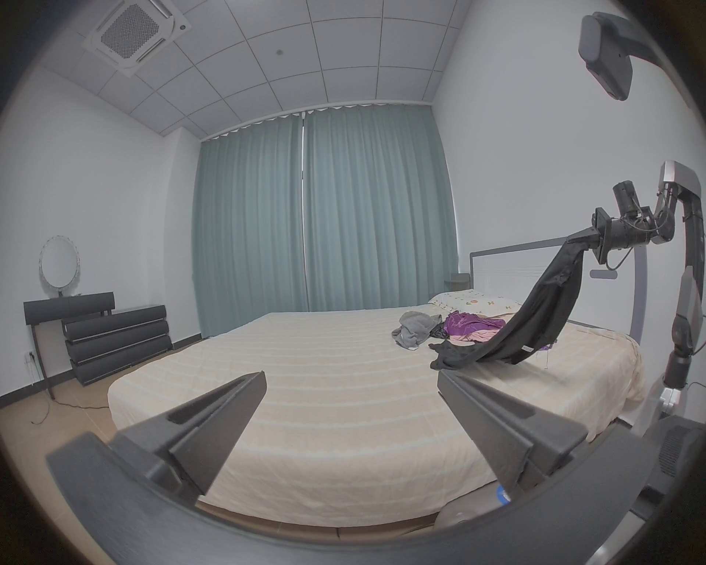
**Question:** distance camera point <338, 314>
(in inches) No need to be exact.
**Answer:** Approximately 61 inches

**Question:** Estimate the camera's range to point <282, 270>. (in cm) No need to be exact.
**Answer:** Approximately 203 centimetres

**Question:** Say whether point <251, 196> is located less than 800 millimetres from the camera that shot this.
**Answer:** No

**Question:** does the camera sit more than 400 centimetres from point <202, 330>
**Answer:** No

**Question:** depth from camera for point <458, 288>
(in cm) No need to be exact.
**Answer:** Approximately 182 centimetres

